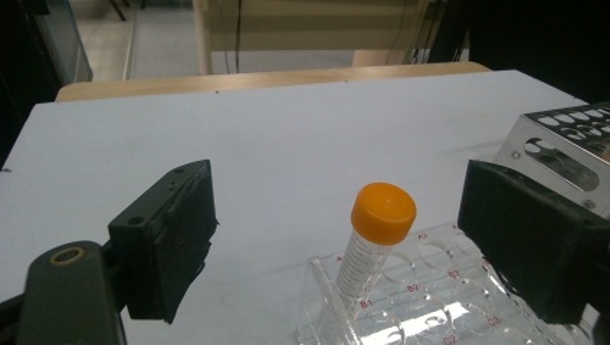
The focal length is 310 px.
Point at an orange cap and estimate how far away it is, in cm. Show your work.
Position in the image: (384, 212)
Opposite edges: (355, 200), (409, 227)
Apparent size = √((409 - 355)² + (227 - 200)²) = 60 px
True size ≈ 2.0 cm
Distance from the camera = focal length × true size / apparent size = 310 × 2.0 / 60 = 10.3 cm
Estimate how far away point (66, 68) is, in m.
1.266
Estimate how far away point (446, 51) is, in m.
1.482
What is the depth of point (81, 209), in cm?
23.9
